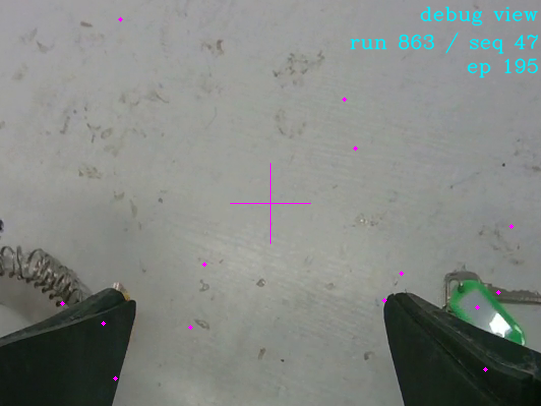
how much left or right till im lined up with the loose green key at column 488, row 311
right: 0.126m

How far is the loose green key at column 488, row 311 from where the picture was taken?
about 0.242m

